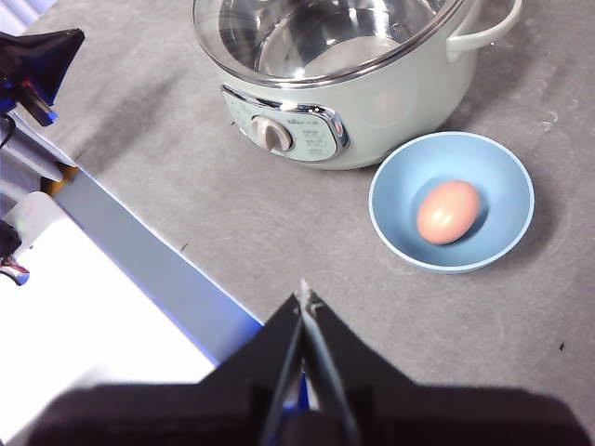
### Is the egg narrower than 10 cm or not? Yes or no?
yes

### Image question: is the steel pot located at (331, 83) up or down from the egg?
up

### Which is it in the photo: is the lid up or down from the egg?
up

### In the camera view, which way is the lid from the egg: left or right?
left

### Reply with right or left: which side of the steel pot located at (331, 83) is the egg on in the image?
right

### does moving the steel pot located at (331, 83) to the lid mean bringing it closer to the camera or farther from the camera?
farther

